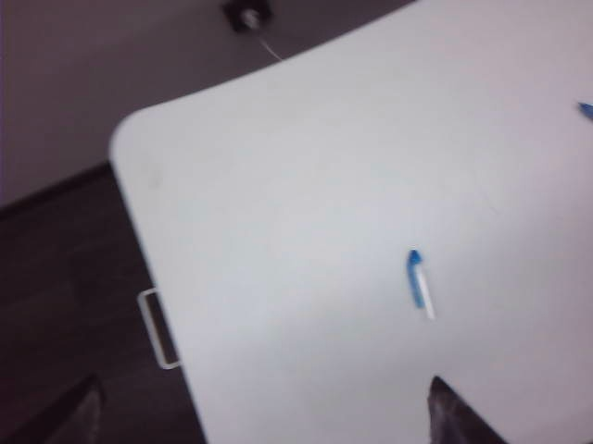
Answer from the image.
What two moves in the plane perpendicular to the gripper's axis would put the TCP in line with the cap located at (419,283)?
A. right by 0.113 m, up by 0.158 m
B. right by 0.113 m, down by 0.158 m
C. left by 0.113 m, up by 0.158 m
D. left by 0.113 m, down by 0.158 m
B
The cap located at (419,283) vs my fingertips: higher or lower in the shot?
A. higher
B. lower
A
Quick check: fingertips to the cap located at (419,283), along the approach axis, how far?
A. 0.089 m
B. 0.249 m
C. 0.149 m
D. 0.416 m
B
